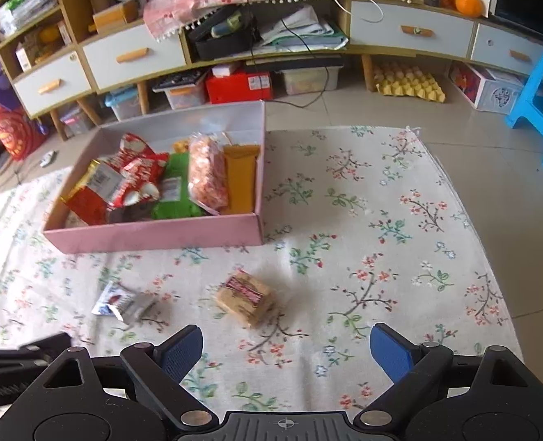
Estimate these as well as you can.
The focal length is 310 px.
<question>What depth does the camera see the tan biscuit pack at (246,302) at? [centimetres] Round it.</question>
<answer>about 24 cm</answer>
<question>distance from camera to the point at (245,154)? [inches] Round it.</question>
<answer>about 13 in</answer>
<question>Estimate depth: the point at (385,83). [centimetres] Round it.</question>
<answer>about 105 cm</answer>
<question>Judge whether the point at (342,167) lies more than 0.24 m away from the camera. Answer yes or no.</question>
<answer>yes</answer>
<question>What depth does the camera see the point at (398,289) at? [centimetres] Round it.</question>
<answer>about 25 cm</answer>
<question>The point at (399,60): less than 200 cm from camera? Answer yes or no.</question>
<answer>yes</answer>
